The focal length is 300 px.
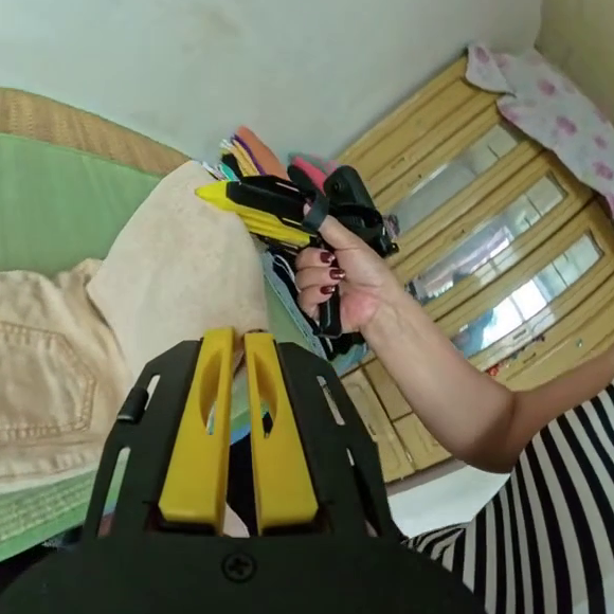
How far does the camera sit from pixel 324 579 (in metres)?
0.041

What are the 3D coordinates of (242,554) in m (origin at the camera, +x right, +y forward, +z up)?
(-0.010, 0.043, -0.046)

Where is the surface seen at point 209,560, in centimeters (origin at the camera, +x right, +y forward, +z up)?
(-1.6, 4.0, -4.7)

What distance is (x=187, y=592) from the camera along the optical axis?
0.033 meters

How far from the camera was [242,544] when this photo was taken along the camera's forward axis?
0.145 feet

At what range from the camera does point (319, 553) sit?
4.5cm

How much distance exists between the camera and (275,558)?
0.141 ft

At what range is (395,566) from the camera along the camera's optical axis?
4.4 cm

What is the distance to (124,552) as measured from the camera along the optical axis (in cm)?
3.6

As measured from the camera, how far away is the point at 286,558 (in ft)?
0.142

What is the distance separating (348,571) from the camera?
0.042 m
